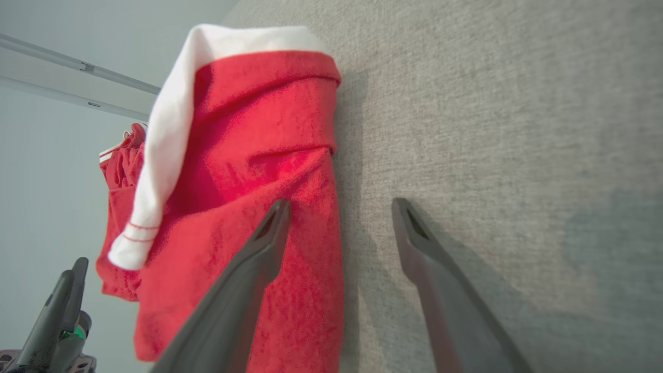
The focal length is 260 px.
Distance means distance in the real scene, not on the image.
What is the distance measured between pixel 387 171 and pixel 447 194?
0.025 metres

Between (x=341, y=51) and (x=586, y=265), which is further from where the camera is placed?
(x=341, y=51)

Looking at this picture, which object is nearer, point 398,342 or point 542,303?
point 542,303

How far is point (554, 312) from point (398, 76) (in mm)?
93

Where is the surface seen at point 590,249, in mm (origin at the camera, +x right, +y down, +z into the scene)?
(66, 16, 62)

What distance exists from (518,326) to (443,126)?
0.065m

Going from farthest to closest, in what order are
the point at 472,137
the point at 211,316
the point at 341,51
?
1. the point at 341,51
2. the point at 472,137
3. the point at 211,316

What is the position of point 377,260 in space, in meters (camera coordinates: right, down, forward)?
(0.019, 0.030, 0.101)

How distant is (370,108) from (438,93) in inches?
1.17

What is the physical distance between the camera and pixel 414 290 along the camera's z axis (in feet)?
0.297

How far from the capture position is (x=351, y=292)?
0.108m

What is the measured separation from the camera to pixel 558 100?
6.9 centimetres

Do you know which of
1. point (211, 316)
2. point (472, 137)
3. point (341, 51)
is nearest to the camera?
point (211, 316)

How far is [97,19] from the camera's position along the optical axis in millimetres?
564

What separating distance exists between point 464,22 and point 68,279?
13.42 inches

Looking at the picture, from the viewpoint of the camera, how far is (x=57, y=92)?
67.8 cm

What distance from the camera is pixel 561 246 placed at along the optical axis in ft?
0.215

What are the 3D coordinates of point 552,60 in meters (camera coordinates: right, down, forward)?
(0.064, -0.036, 0.070)

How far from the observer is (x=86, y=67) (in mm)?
711

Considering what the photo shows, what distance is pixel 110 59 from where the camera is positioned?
697mm

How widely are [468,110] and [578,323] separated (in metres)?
0.067

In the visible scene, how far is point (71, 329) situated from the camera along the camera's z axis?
207 millimetres

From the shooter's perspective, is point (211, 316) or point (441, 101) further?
point (441, 101)
